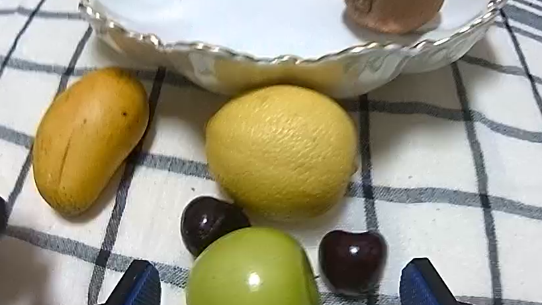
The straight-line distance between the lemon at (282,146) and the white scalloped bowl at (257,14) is 0.13 m.
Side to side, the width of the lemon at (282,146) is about 0.06 m.
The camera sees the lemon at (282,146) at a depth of 0.15 m.
